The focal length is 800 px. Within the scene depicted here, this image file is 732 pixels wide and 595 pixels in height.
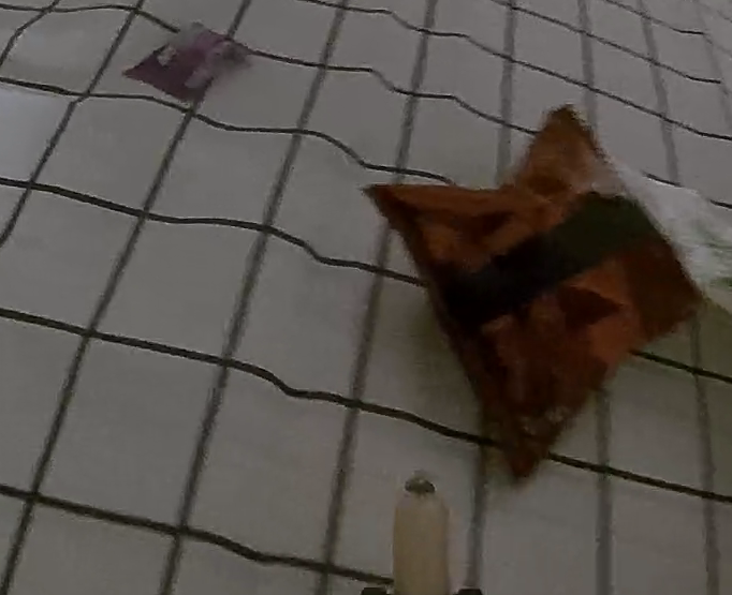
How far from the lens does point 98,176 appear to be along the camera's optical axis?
0.24m

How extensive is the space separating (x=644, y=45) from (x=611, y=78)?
5.1cm

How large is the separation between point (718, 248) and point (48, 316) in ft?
0.77

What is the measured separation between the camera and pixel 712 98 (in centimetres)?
37.2

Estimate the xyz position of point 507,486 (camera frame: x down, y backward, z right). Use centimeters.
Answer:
(5.1, -21.3, 3.8)

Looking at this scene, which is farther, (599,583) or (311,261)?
(311,261)

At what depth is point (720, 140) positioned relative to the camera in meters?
0.35

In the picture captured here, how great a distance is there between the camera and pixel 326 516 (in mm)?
195

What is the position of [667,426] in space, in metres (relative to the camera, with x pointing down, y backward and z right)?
(0.039, -0.240, 0.095)

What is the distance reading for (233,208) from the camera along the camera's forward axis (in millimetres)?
246

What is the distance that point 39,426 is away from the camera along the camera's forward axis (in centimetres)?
19.1

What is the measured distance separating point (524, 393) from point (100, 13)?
0.712 ft

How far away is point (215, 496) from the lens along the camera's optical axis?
0.19 m

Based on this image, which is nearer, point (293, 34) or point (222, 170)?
point (222, 170)

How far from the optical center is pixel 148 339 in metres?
0.21

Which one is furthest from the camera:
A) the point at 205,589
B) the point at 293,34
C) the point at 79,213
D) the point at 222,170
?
the point at 293,34

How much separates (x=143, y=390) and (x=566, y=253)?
116 mm

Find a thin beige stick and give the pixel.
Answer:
[422, 560]

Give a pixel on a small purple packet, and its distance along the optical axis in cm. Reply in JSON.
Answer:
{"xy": [187, 60], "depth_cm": 28.3}
